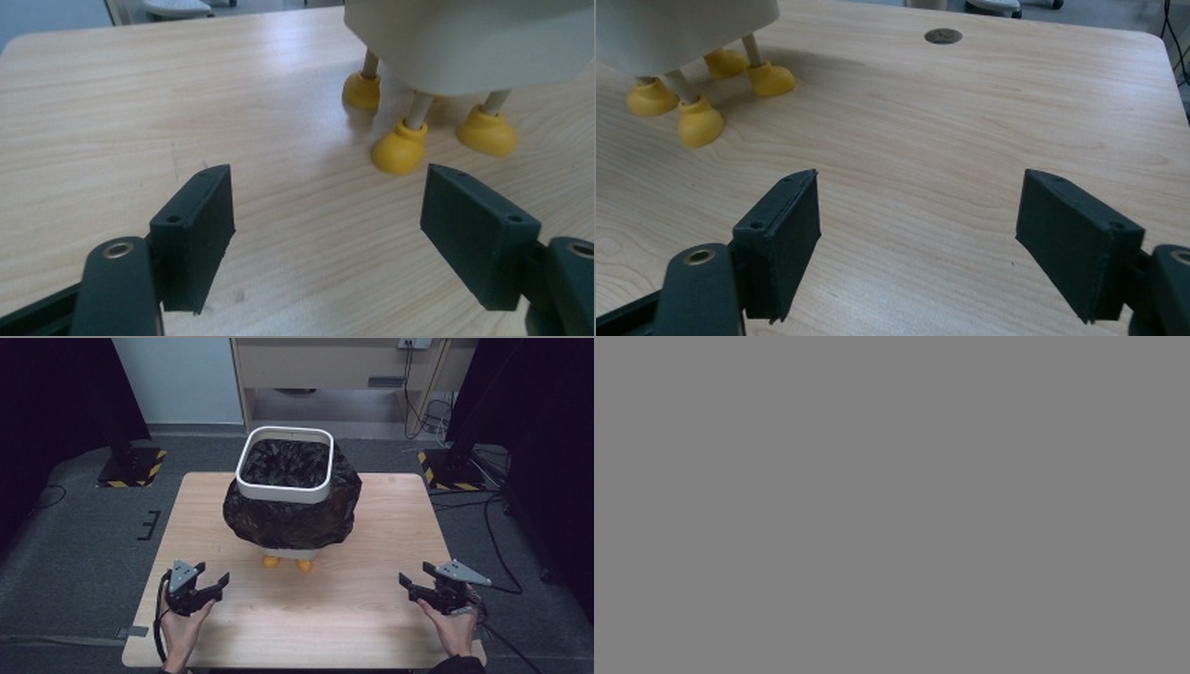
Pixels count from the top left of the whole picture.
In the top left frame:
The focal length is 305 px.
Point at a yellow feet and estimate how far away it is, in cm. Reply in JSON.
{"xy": [400, 150], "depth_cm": 23.2}
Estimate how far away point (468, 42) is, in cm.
16.3
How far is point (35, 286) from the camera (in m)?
0.16
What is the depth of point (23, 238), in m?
0.18
